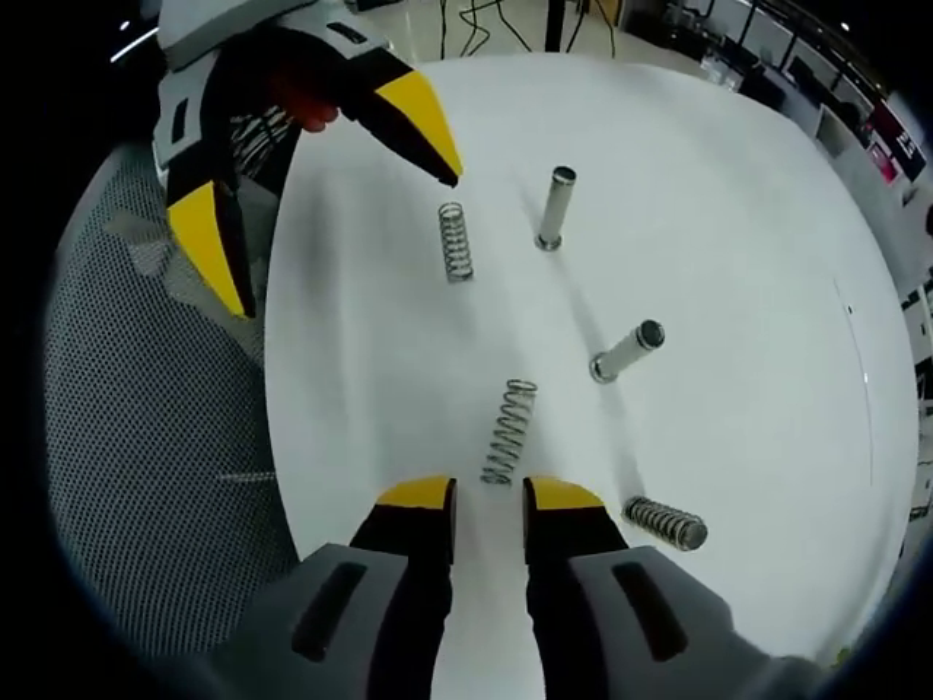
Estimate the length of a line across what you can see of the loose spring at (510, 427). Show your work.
Physical span ≈ 5.5 cm
Edge pixels: (495, 484), (523, 381)
Span in the image = √((523 - 495)² + (484 - 381)²) = 107 px
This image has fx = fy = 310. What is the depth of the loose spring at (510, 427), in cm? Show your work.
Distance = focal length × physical span / span in the image = 310 × 5.5 / 107 = 15.9 cm
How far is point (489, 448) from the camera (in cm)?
14.8
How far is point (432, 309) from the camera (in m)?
0.173
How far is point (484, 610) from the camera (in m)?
0.119
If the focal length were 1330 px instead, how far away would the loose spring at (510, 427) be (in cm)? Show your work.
Distance = focal length × physical span / span in the image = 1330 × 5.5 / 107 = 68.4 cm
